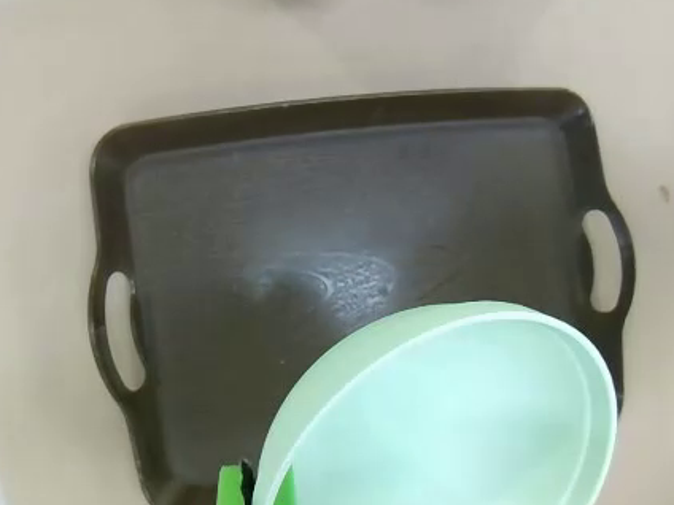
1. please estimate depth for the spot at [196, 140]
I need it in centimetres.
40.6 centimetres.
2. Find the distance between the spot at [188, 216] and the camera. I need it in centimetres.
40.7 centimetres.
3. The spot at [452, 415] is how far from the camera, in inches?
6.2 inches.
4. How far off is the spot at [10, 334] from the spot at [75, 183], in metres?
0.125 metres.
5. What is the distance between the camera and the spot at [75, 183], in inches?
15.6 inches.
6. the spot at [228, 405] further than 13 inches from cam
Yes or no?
Yes.
